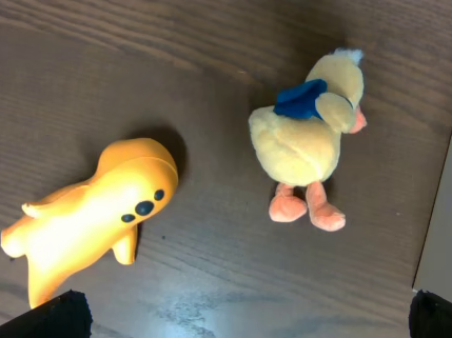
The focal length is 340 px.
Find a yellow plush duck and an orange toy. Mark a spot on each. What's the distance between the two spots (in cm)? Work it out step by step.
Yellow plush duck: pixel (298, 126), depth: about 25.3 cm
Orange toy: pixel (82, 221), depth: about 24.4 cm
Offset across the image: about 17.1 cm
Depth offset = 25.3 - 24.4 = 0.9 cm
Total distance = sqrt(offset across the image^2 + depth offset^2) = sqrt(17.1^2 + 0.9^2) = 17.1 cm
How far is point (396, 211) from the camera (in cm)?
31.3
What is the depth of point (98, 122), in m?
0.310
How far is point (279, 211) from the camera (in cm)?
29.3
